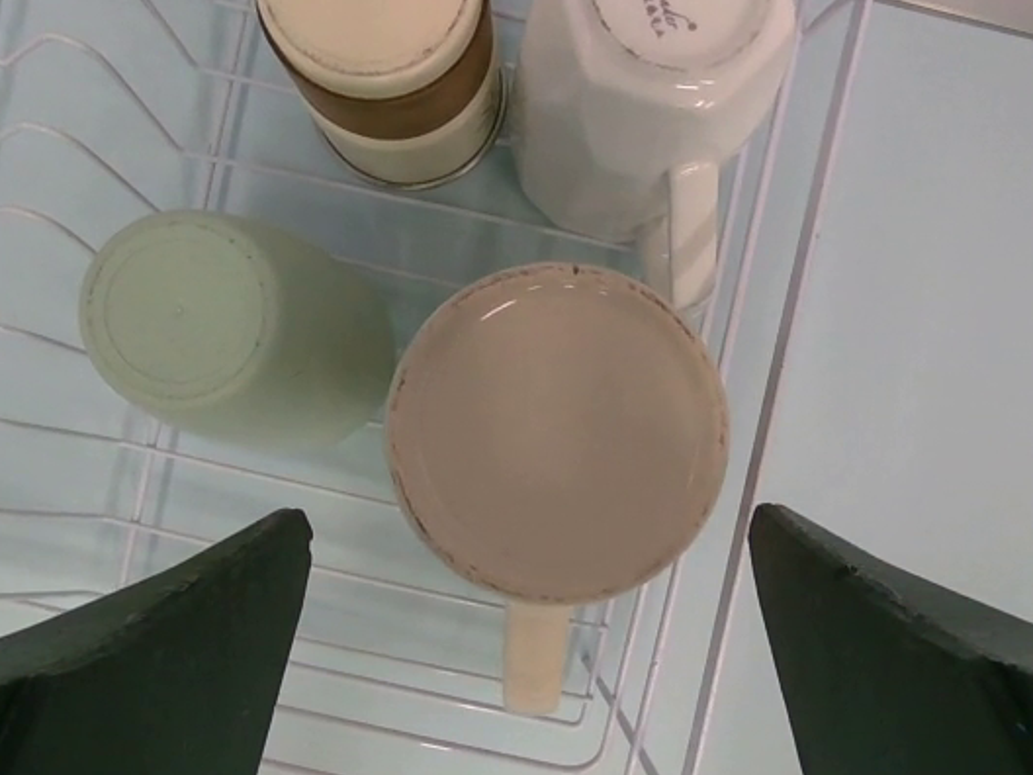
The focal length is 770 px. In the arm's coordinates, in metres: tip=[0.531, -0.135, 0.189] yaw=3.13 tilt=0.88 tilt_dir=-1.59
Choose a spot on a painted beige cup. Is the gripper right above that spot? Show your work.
Painted beige cup: at (558, 425)
Where the gripper would land: (528, 515)
Offset right in the picture ~ 0.007 m
Offset up in the picture ~ 0.019 m
Picture right, in the arm's axes = (cos(yaw), sin(yaw)) = (cos(3.13), sin(3.13)) = (-1.000, 0.012)
Picture up, in the arm's axes = (-sin(yaw), cos(yaw)) = (-0.012, -1.000)
Move = offset right * picture right + offset up * picture up = 0.007 * (-1.000, 0.012) + 0.019 * (-0.012, -1.000) = (-0.007, -0.019) m
Target = tip + move = (0.531, -0.135) + (-0.007, -0.019) = (0.524, -0.154) m
Distance to move = sqrt((-0.007)**2 + (-0.019)**2) = 0.02025 m
Lined up (within 0.02 m)? 0.02025 >= 0.02, so no
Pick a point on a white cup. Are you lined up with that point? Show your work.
White cup: at (654, 55)
Where the gripper would land: (528, 515)
Offset right in the picture ~ 0.033 m
Offset up in the picture ~ 0.111 m
Picture right, in the arm's axes = (cos(yaw), sin(yaw)) = (cos(3.13), sin(3.13)) = (-1.000, 0.012)
Picture up, in the arm's axes = (-sin(yaw), cos(yaw)) = (-0.012, -1.000)
Move = offset right * picture right + offset up * picture up = 0.033 * (-1.000, 0.012) + 0.111 * (-0.012, -1.000) = (-0.034, -0.111) m
Target = tip + move = (0.531, -0.135) + (-0.034, -0.111) = (0.497, -0.246) m
Distance to move = sqrt((-0.034)**2 + (-0.111)**2) = 0.116 m
Lined up (within 0.02 m)? 0.116 >= 0.02, so no
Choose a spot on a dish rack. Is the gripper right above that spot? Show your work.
Dish rack: at (85, 94)
Where the gripper would land: (528, 515)
Offset right in the picture ~ -0.185 m
Offset up in the picture ~ 0.160 m
Picture right, in the arm's axes = (cos(yaw), sin(yaw)) = (cos(3.13), sin(3.13)) = (-1.000, 0.012)
Picture up, in the arm's axes = (-sin(yaw), cos(yaw)) = (-0.012, -1.000)
Move = offset right * picture right + offset up * picture up = -0.185 * (-1.000, 0.012) + 0.160 * (-0.012, -1.000) = (0.183, -0.162) m
Target = tip + move = (0.531, -0.135) + (0.183, -0.162) = (0.714, -0.297) m
Distance to move = sqrt(0.183**2 + (-0.162)**2) = 0.244 m
Lined up (within 0.02 m)? 0.244 >= 0.02, so no
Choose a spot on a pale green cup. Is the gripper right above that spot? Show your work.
Pale green cup: at (227, 327)
Where the gripper would land: (528, 515)
Offset right in the picture ~ -0.077 m
Offset up in the picture ~ 0.046 m
Picture right, in the arm's axes = (cos(yaw), sin(yaw)) = (cos(3.13), sin(3.13)) = (-1.000, 0.012)
Picture up, in the arm's axes = (-sin(yaw), cos(yaw)) = (-0.012, -1.000)
Move = offset right * picture right + offset up * picture up = -0.077 * (-1.000, 0.012) + 0.046 * (-0.012, -1.000) = (0.076, -0.047) m
Target = tip + move = (0.531, -0.135) + (0.076, -0.047) = (0.607, -0.182) m
Distance to move = sqrt(0.076**2 + (-0.047)**2) = 0.089 m
Lined up (within 0.02 m)? 0.089 >= 0.02, so no
